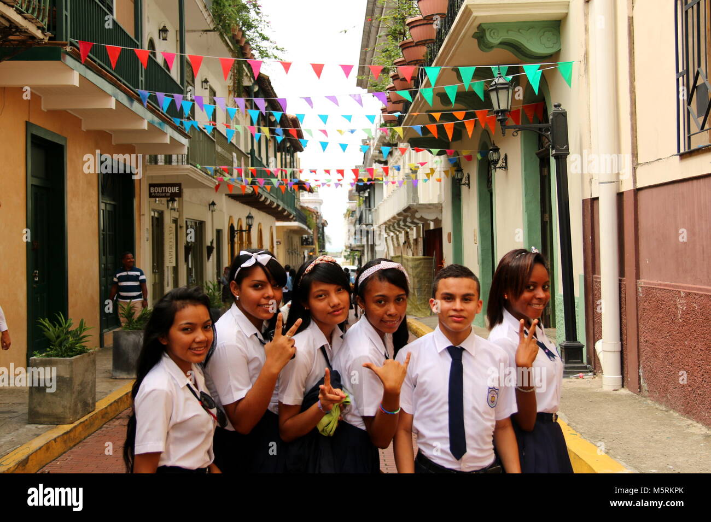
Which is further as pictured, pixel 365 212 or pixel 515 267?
pixel 365 212

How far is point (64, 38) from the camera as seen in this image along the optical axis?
8359 mm

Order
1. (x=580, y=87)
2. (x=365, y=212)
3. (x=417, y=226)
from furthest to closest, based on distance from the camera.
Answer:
(x=365, y=212)
(x=417, y=226)
(x=580, y=87)

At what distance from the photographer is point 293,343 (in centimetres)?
264

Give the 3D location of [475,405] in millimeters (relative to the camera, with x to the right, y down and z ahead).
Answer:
(471, 569, 2672)

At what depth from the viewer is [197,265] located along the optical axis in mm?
20562

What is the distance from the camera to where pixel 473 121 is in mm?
12219

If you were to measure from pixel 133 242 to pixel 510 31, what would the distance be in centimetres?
872

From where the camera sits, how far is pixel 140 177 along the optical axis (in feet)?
47.6

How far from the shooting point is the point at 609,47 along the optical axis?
7.28 m

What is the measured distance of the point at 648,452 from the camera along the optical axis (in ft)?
16.1

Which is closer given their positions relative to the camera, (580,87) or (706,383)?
(706,383)

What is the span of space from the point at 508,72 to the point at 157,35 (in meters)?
8.88

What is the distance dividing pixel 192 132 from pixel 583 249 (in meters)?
10.7

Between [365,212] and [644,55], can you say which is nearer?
[644,55]

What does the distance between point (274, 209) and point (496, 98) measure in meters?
24.3

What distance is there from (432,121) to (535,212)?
3.67 metres

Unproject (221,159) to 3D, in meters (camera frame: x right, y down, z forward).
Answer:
(-3.68, -2.77, 18.58)

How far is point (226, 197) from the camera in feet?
81.4

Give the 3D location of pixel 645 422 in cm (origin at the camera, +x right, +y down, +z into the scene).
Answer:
(247, 138, 578)

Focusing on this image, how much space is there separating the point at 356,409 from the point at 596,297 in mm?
5755

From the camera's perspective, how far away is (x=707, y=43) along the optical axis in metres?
5.73

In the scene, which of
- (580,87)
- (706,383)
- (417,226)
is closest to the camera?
(706,383)
